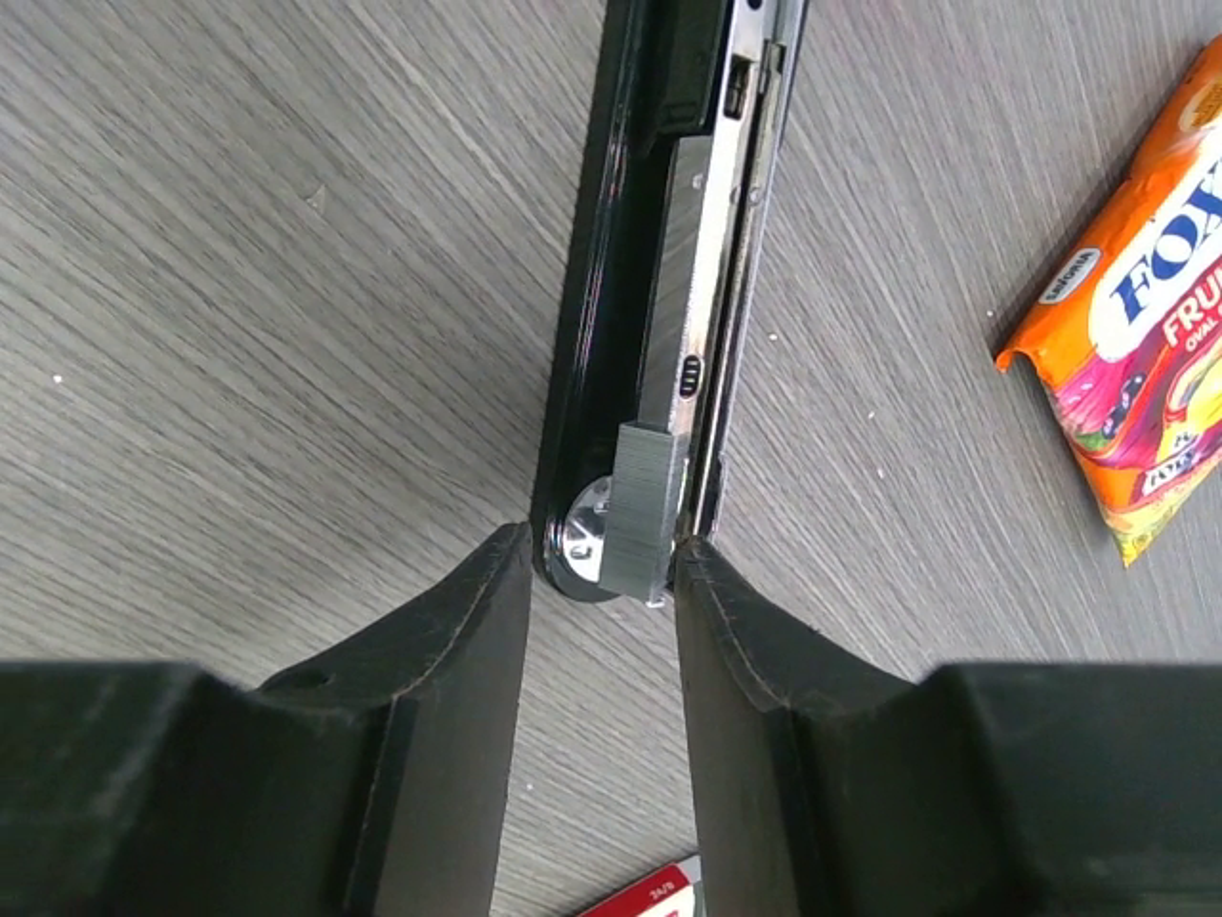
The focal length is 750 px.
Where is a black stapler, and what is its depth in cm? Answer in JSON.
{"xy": [694, 81], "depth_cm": 14.2}
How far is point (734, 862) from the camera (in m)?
0.077
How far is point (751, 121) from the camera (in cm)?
14.7
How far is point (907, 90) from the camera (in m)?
0.195
